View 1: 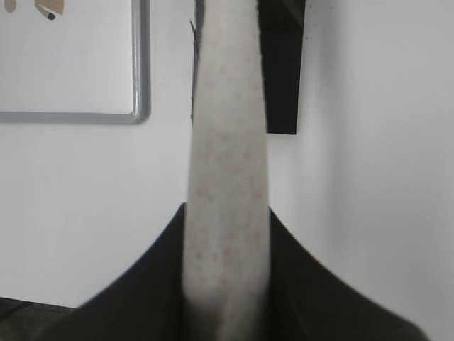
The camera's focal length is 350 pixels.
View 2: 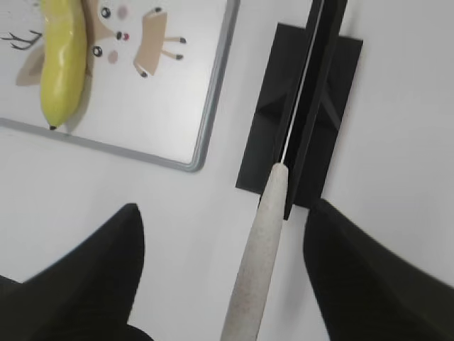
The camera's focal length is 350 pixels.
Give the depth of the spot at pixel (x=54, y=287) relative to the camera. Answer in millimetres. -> 72 millimetres
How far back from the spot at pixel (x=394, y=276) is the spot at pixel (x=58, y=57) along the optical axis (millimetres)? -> 249 millimetres
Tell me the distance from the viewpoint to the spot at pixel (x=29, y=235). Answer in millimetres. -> 370 millimetres
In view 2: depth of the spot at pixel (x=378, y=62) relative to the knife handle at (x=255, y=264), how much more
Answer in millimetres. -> 128 millimetres
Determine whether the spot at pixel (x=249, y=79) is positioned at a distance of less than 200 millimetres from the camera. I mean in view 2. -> nope
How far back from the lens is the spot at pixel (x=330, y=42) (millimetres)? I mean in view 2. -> 205 millimetres
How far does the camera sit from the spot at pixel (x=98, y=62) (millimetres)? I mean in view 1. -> 272 millimetres
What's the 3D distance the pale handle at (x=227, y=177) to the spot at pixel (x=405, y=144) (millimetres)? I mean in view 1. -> 213 millimetres
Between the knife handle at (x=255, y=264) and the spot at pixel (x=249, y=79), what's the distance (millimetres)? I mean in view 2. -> 197 millimetres
